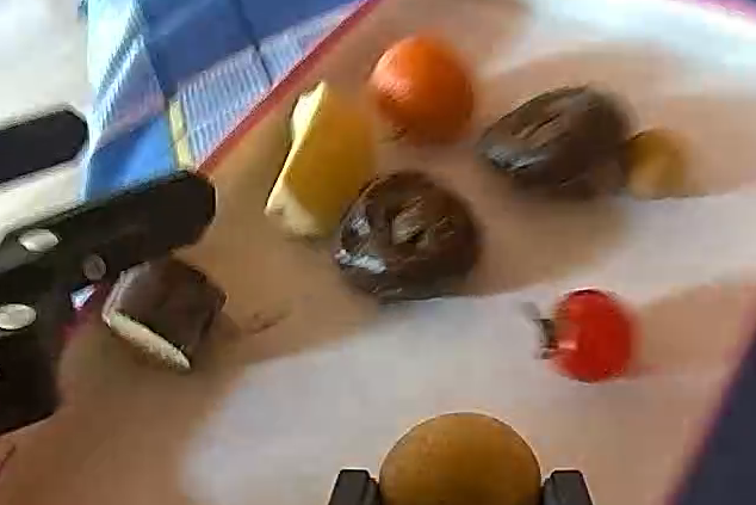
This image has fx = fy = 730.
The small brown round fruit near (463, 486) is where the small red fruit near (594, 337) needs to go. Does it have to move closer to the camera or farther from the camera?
closer
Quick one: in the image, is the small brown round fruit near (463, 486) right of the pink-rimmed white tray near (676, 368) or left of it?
left
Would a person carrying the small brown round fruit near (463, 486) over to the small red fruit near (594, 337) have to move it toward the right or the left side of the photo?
right
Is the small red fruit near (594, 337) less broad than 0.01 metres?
no
